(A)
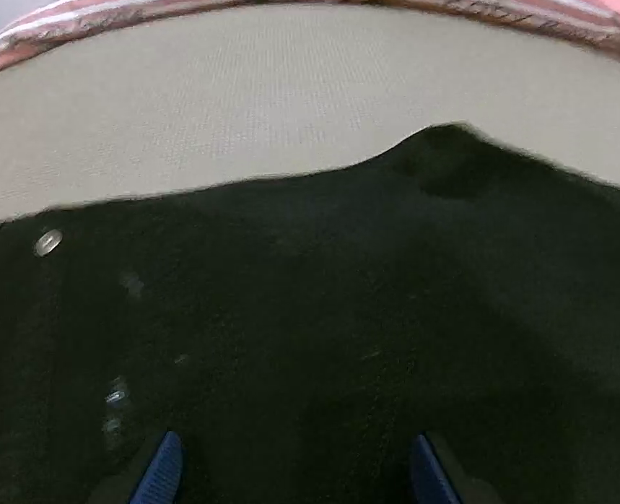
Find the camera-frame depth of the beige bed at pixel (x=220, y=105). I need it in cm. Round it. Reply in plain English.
Depth: 28 cm.

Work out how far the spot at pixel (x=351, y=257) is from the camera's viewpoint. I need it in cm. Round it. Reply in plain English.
Approximately 16 cm.

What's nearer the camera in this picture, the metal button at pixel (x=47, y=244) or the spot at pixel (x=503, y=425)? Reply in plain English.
The spot at pixel (x=503, y=425) is in front.

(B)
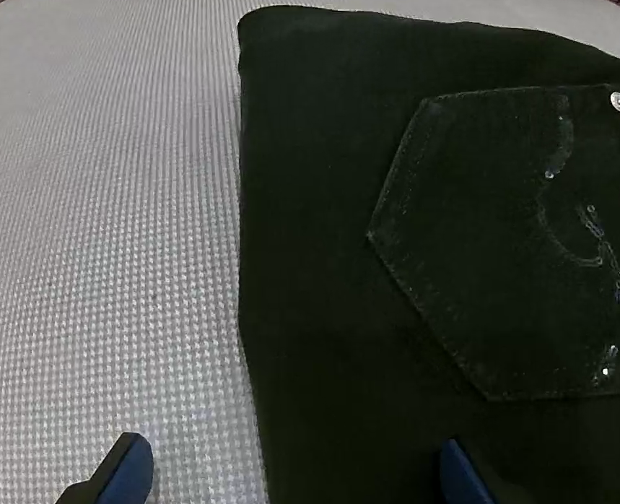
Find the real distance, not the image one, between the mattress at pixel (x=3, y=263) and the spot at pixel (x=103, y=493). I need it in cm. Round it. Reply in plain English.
Straight line: 13 cm.

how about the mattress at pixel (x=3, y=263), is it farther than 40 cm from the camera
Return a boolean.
false

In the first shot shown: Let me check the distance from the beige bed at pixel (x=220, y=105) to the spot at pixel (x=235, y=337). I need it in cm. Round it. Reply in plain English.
About 19 cm apart.

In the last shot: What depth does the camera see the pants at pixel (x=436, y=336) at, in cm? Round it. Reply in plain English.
The camera is 13 cm from the pants at pixel (x=436, y=336).

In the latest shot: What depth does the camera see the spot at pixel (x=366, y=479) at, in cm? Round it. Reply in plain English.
I'd estimate 11 cm.

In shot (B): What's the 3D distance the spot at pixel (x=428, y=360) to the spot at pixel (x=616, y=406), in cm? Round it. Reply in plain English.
It's about 7 cm.

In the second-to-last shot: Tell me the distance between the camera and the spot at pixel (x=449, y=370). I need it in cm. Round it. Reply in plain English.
About 14 cm.

